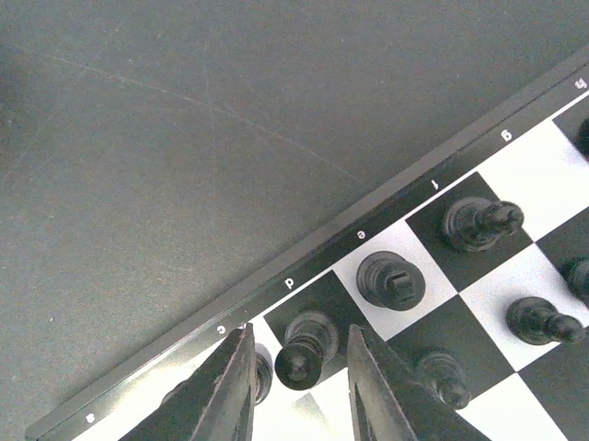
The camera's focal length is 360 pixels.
end effector to the black pawn @ 535,321 axial (m): 0.016
the black pawn @ 535,321 left-right relation to gripper: right
